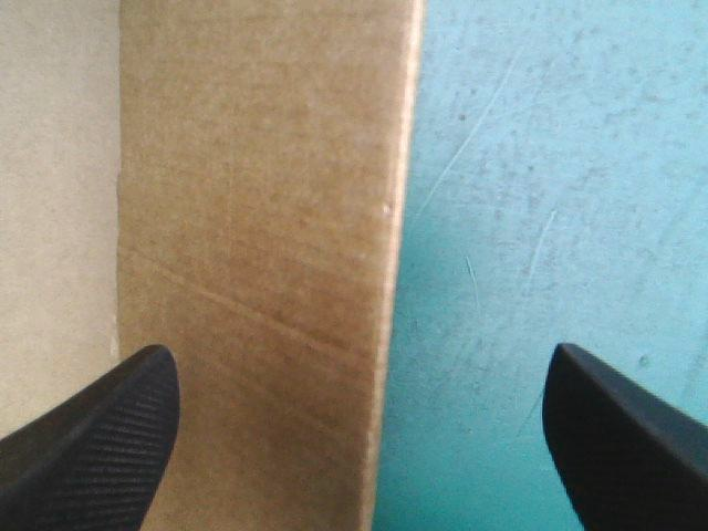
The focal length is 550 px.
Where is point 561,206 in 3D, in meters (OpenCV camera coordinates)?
(0.077, -0.012, 0.203)

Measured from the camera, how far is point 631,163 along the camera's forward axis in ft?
0.655

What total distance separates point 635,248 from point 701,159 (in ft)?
0.127

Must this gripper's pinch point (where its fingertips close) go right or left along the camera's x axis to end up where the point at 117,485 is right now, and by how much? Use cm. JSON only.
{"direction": "left", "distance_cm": 4.2}

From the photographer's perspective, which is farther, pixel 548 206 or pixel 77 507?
pixel 548 206

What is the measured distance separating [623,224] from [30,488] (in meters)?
0.198

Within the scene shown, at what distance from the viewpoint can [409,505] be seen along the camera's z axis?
0.224m

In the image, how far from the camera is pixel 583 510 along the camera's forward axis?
0.105 m

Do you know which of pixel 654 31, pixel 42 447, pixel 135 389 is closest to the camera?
pixel 42 447

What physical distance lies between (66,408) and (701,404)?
22.4cm

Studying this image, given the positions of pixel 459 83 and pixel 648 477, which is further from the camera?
pixel 459 83

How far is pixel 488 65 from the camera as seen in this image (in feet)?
0.638

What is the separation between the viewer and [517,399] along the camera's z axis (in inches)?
8.52

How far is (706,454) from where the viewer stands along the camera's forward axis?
0.077 meters

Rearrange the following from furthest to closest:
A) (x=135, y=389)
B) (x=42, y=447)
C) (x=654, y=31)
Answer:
(x=654, y=31) > (x=135, y=389) > (x=42, y=447)

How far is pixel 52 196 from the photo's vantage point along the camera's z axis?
0.660 feet

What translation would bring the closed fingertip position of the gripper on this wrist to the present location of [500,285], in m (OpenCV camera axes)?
(0.055, -0.014, 0.086)

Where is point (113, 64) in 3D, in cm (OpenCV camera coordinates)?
(-8.4, -6.1, 19.3)

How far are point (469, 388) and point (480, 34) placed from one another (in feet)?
0.435

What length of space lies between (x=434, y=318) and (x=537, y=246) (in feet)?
0.155

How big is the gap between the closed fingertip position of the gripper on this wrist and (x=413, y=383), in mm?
100

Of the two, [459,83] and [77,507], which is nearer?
[77,507]

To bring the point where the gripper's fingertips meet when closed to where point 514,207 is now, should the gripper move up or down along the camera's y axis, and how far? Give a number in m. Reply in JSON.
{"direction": "up", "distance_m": 0.044}

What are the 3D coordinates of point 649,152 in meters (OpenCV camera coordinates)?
(0.107, -0.032, 0.199)

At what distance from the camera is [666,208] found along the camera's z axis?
202 mm

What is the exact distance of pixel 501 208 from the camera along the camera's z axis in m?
0.204

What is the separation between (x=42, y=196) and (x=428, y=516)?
7.66 inches
